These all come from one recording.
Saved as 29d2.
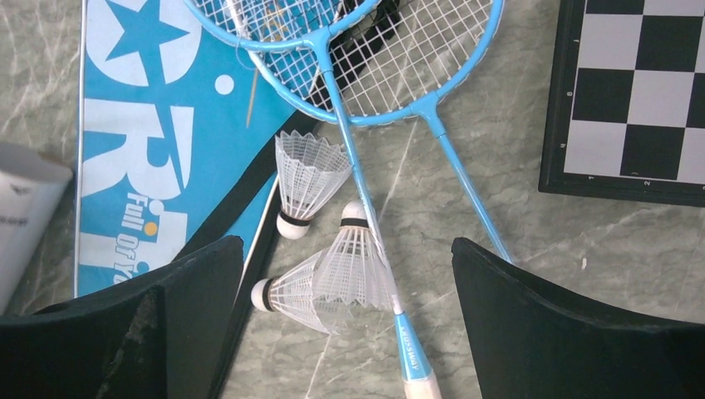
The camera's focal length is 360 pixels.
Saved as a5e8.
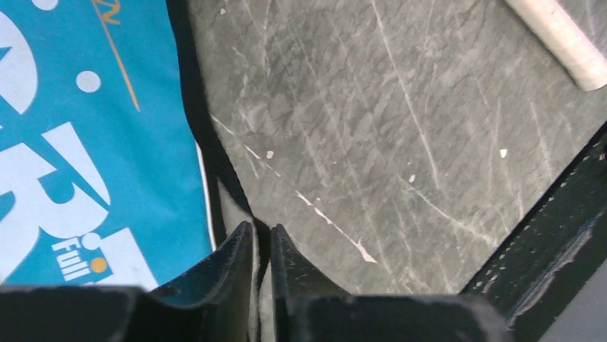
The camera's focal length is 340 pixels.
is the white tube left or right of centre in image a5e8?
right

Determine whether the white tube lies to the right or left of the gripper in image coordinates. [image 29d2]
left

